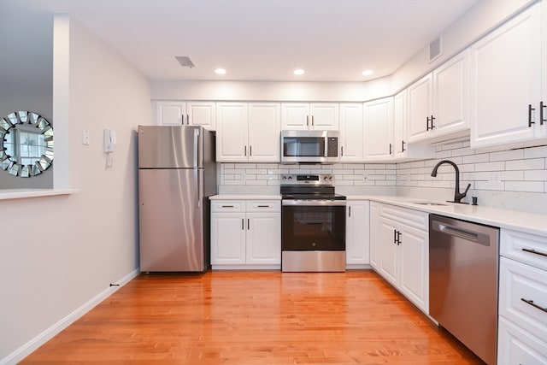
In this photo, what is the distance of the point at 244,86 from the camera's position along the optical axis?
3.47 m

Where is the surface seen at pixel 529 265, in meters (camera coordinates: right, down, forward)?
(1.22, 0.39, 1.24)

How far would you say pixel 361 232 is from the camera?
320cm

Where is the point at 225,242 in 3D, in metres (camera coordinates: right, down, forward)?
(-0.59, 0.73, 3.19)

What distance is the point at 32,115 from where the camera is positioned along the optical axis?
3432 millimetres

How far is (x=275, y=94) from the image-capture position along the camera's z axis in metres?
3.47

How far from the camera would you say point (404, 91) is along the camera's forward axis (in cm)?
297

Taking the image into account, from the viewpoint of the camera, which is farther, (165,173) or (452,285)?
(165,173)

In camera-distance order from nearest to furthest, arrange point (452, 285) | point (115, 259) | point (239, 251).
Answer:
point (452, 285)
point (115, 259)
point (239, 251)

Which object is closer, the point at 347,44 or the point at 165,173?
the point at 347,44

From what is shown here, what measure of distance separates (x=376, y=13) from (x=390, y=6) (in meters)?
0.11

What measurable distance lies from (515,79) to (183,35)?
99.7 inches

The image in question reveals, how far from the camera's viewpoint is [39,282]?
1.79 metres

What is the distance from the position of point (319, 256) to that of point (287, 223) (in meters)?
0.54

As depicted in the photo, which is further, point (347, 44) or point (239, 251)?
point (239, 251)

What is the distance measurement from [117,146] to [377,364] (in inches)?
115

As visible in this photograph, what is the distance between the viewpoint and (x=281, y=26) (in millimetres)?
2209

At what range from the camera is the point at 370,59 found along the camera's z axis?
284 cm

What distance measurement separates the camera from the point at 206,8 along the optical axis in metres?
1.98

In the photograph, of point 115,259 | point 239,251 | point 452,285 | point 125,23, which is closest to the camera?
point 452,285

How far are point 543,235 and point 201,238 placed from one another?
2.78m

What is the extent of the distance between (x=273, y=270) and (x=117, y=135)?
91.2 inches

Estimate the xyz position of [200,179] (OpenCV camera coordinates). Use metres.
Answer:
(-0.84, -0.04, 3.00)
